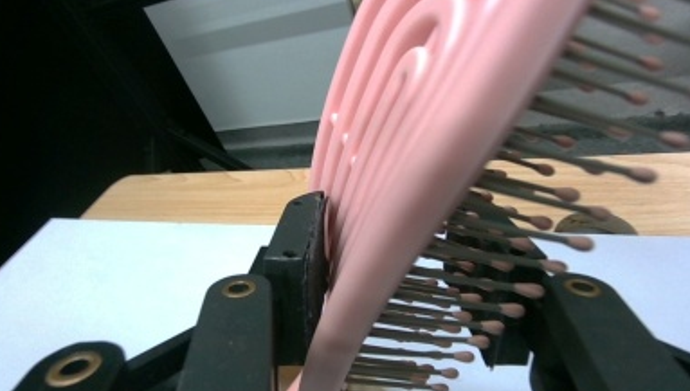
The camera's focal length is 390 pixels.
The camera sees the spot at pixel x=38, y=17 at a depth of 44.0 in.
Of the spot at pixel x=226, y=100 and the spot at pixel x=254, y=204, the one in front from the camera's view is the spot at pixel x=254, y=204.
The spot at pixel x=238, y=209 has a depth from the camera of 15.7 in.
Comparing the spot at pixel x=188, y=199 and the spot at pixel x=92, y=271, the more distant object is the spot at pixel x=188, y=199.
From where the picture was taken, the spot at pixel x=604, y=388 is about 1.8 in away.
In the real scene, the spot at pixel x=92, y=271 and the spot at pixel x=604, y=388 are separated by 16.4 in, point to point.
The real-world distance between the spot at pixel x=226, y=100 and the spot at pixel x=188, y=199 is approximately 49.5 in.
